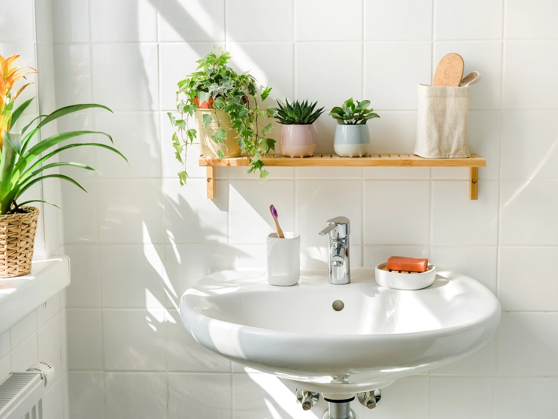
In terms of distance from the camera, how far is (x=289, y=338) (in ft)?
3.20

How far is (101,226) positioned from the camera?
4.78ft

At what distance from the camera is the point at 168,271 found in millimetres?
1458

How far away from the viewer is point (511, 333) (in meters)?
1.40

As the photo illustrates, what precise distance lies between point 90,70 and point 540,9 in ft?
3.74

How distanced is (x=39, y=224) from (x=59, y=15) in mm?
542

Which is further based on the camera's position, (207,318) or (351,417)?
(351,417)

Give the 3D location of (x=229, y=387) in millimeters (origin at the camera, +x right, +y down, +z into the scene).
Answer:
(-134, 482, 1465)

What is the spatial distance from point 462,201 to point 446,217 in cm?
6

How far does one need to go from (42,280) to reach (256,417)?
67 cm

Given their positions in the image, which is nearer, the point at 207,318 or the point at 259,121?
the point at 207,318

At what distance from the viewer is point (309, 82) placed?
4.50 ft

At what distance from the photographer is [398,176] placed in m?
1.39

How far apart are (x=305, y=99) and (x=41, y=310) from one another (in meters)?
0.84

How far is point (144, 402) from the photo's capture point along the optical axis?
1490 mm

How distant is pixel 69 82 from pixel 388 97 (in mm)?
829

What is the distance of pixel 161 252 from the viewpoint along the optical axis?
57.3 inches

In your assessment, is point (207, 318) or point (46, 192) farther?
point (46, 192)

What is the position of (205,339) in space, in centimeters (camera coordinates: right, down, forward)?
(-14, 26, 106)

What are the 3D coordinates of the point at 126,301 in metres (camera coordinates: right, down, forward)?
(-0.42, 0.25, 1.47)

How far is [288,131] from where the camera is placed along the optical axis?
1.30 metres
